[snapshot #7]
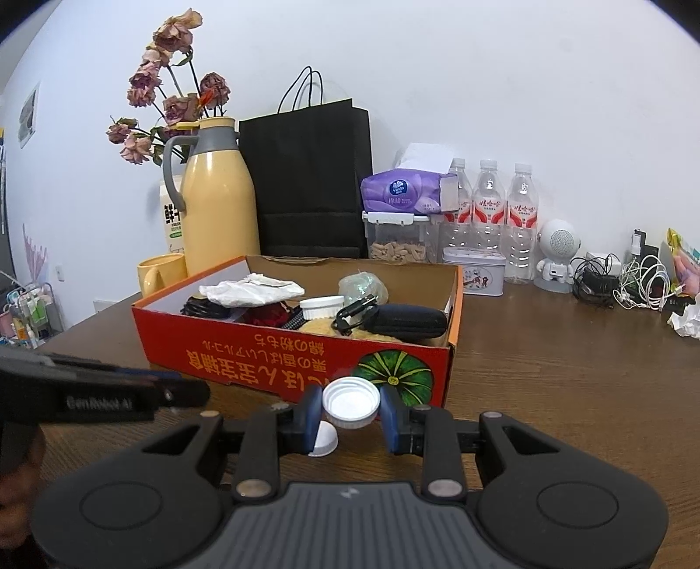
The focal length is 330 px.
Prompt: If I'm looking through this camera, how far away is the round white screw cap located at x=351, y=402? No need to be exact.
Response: ~13 cm

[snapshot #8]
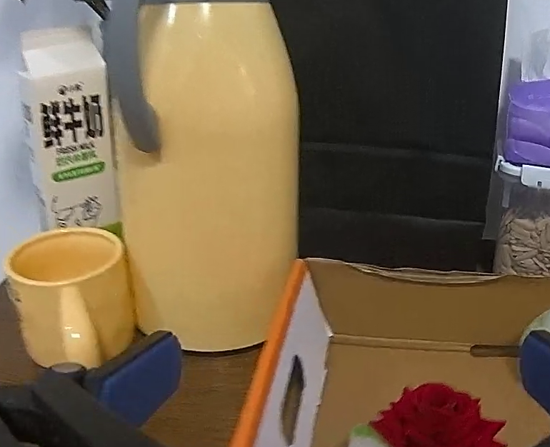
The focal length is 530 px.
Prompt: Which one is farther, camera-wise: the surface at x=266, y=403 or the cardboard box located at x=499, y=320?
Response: The cardboard box located at x=499, y=320

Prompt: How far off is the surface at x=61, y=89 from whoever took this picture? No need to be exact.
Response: ~43 cm

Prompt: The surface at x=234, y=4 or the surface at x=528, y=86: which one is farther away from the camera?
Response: The surface at x=528, y=86

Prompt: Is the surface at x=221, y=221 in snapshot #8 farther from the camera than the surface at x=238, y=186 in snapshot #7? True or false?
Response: False

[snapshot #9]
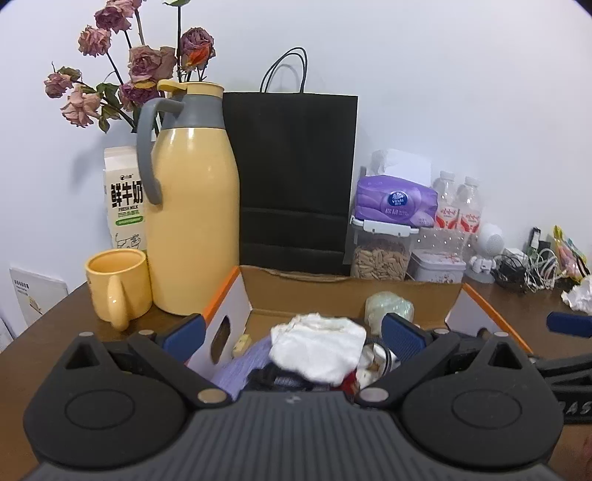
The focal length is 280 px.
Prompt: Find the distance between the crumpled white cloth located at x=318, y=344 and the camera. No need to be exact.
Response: ~22 cm

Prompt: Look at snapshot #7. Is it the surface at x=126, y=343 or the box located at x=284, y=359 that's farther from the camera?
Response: The surface at x=126, y=343

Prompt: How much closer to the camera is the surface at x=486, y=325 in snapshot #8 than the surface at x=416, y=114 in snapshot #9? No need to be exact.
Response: 12 cm

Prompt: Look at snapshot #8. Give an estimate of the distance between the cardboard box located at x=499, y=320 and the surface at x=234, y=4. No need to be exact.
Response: ~30 cm

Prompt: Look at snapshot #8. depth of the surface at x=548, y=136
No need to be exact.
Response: ~42 cm

